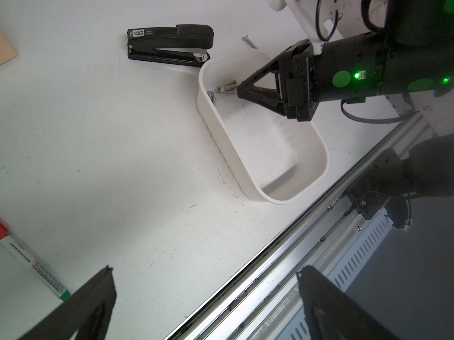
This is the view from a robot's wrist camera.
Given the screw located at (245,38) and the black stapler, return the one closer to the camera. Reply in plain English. Closer: the black stapler
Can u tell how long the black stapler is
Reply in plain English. Estimated 145 mm.
